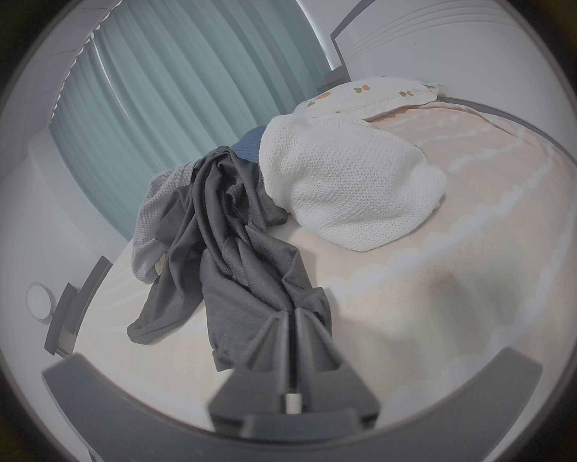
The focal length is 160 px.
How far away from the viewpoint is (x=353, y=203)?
103mm

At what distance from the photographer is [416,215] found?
9.3cm

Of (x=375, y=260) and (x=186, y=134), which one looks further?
(x=186, y=134)

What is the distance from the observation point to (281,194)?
12.3 cm

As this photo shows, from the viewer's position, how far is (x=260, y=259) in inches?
4.87

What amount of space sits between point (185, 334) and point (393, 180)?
0.227 m

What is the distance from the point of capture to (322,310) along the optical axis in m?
0.085

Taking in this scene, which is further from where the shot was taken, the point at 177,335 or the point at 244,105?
the point at 244,105

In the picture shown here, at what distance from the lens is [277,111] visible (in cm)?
103.9

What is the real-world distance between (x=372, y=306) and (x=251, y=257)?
9.0 cm

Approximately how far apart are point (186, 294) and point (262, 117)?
134.4cm

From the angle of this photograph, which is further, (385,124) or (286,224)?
(385,124)

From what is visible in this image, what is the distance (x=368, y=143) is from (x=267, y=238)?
0.105 meters

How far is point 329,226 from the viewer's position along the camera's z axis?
122 mm

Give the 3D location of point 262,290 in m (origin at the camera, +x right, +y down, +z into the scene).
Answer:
(-0.018, 0.041, 0.103)

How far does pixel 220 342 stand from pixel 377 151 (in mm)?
180

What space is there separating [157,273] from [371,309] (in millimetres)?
293

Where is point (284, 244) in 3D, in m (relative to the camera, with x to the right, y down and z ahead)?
(-0.003, 0.010, 0.121)

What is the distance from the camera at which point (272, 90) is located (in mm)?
934

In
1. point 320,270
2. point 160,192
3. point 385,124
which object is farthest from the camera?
point 385,124

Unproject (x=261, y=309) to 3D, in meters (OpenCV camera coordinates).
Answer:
(-0.018, 0.053, 0.098)

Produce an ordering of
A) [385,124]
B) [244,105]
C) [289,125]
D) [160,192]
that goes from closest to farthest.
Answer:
[289,125]
[160,192]
[385,124]
[244,105]

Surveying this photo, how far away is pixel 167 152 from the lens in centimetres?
113.3
